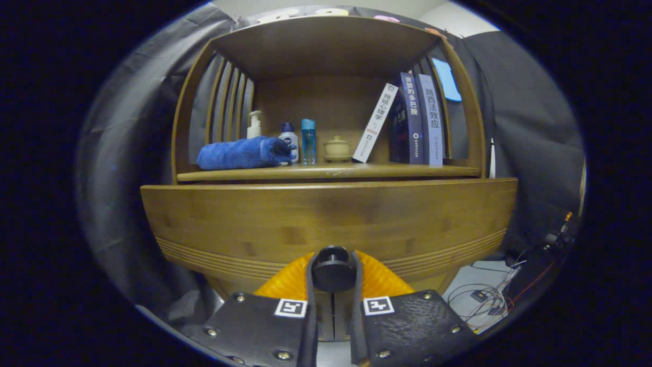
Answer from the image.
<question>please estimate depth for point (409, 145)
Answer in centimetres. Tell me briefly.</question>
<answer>Looking through the camera, point (409, 145) is about 34.5 cm away.</answer>
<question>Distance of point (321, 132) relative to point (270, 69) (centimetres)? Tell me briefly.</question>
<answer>Taking depth into account, point (270, 69) and point (321, 132) are 31.6 cm apart.</answer>
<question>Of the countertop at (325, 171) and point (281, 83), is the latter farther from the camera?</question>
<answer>Yep</answer>
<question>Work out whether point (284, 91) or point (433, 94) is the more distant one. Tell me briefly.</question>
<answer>Ranking point (284, 91) and point (433, 94) by depth, the farther comes out as point (284, 91).</answer>
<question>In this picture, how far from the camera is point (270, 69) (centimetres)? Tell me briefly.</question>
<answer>The range from the camera to point (270, 69) is 43.1 cm.</answer>
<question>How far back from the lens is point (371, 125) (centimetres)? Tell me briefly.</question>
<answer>Point (371, 125) has a depth from the camera of 37.9 cm.</answer>
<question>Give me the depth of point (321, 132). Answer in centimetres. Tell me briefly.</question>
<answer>Point (321, 132) sits 55.6 cm from the camera.</answer>
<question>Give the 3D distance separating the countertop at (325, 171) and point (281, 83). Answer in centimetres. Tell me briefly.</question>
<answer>A straight line from the countertop at (325, 171) to point (281, 83) would be 53.5 cm long.</answer>
